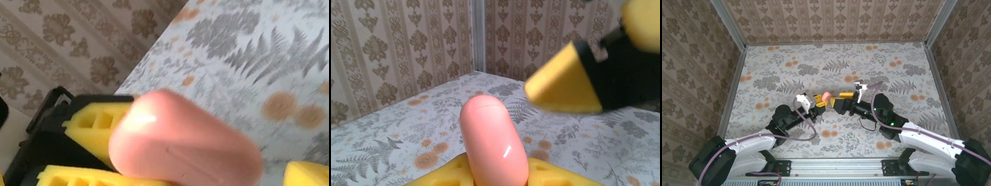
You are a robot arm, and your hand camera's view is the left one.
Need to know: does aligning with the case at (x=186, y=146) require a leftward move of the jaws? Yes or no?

no

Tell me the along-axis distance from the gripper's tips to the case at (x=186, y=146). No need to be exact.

3 cm

